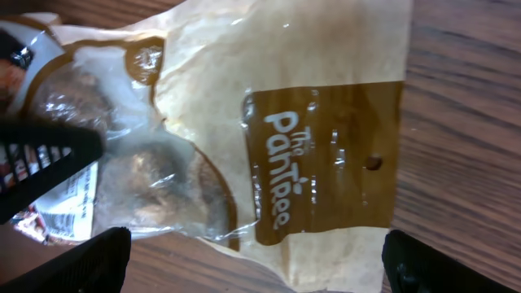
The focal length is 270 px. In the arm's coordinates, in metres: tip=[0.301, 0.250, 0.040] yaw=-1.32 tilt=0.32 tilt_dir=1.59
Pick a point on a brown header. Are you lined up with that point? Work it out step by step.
Brown header: at (322, 130)
Going straight down, the gripper lands at: (282, 190)
Gap right in the image ≈ 0.016 m
Gap up in the image ≈ 0.031 m
Image right, in the arm's axes = (cos(yaw), sin(yaw)) = (cos(-1.32), sin(-1.32)) = (0.248, -0.969)
Image up, in the arm's axes = (-sin(yaw), cos(yaw)) = (0.969, 0.248)
Move = gap right * image right + gap up * image up = 0.016 * (0.248, -0.969) + 0.031 * (0.969, 0.248) = (0.034, -0.008) m
New position = tip + move = (0.301, 0.250) + (0.034, -0.008) = (0.335, 0.242) m
Length of the move = sqrt(0.034^2 + (-0.008)^2) = 0.035 m
Lined up (within 0.02 m)? 0.035 >= 0.02, so no
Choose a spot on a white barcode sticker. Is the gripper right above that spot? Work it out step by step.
White barcode sticker: at (66, 204)
Going straight down, the gripper lands at: (282, 190)
Gap right in the image ≈ -0.126 m
Gap up in the image ≈ -0.023 m
Image right, in the arm's axes = (cos(yaw), sin(yaw)) = (cos(-1.32), sin(-1.32)) = (0.248, -0.969)
Image up, in the arm's axes = (-sin(yaw), cos(yaw)) = (0.969, 0.248)
Move = gap right * image right + gap up * image up = -0.126 * (0.248, -0.969) + (-0.023) * (0.969, 0.248) = (-0.054, 0.116) m
New position = tip + move = (0.301, 0.250) + (-0.054, 0.116) = (0.247, 0.366) m
Length of the move = sqrt((-0.054)^2 + 0.116^2) = 0.128 m
Lined up (within 0.02 m)? 0.128 >= 0.02, so no
